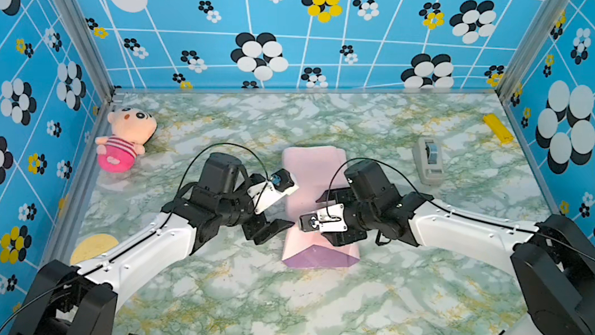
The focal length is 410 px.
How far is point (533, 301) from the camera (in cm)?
47.8
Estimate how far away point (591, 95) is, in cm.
92.7
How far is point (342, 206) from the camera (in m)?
0.81
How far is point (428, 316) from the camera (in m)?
0.83
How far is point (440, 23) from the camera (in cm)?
110.2
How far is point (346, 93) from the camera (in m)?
1.24
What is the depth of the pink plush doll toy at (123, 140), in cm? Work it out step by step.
True span ~ 17.5 cm
Endpoints: (107, 171), (139, 108)
Span in pixels = sqrt((139 - 107)**2 + (171 - 108)**2) = 71 px
Distance from the camera = focal length * true span / span in pixels = 410 * 17.5 / 71 = 101.1 cm
